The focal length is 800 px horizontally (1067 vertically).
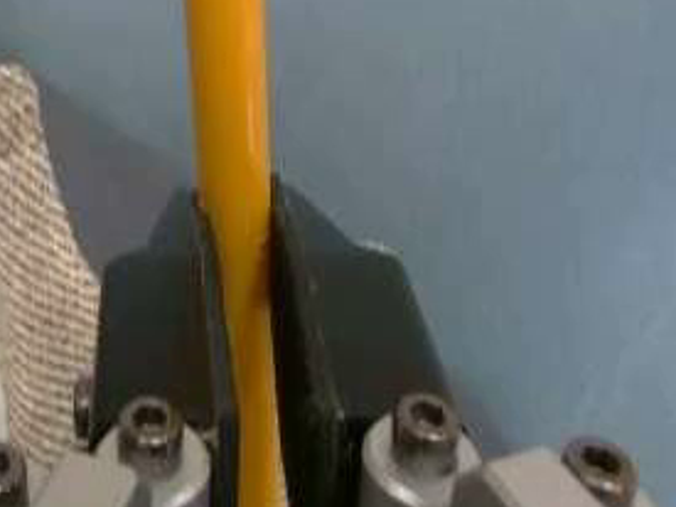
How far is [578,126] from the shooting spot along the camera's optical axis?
1.739ft

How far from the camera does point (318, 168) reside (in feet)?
1.79

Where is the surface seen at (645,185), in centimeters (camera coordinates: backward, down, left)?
(-54.6, -3.1, -18.5)

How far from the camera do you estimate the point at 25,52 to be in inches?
19.90

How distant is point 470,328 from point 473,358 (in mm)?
19

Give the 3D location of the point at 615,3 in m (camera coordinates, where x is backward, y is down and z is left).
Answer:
(-0.493, -0.106, -0.152)

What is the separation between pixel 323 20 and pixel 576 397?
0.28 metres

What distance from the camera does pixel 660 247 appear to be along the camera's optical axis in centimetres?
56.1

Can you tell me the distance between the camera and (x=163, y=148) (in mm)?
542

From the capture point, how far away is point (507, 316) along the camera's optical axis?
0.60 meters

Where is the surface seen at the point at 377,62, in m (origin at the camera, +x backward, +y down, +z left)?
(-0.512, -0.089, -0.022)

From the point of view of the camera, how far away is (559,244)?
570mm

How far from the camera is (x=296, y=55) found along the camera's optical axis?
20.10 inches

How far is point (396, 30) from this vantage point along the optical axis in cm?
50.3
